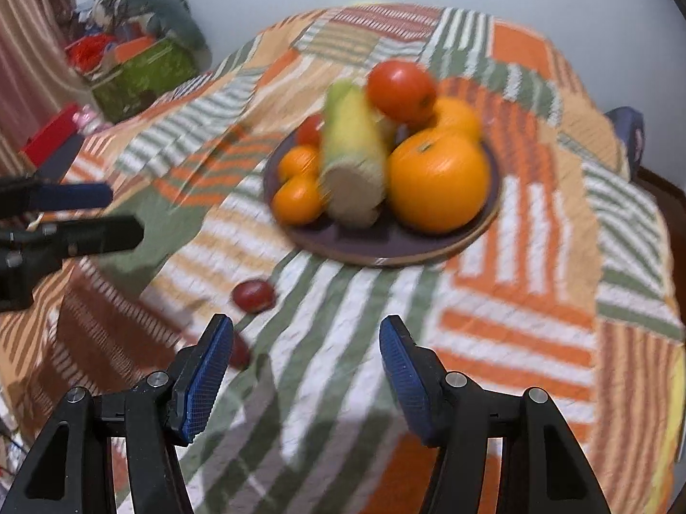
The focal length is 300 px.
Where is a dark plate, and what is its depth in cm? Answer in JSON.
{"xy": [386, 244], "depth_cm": 17.8}
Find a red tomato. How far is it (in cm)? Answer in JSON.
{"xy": [399, 88], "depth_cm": 15.3}
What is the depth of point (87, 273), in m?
0.217
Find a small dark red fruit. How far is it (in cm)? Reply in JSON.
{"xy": [253, 296], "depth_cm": 16.7}
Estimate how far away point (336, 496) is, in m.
0.098
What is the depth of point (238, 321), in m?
0.171
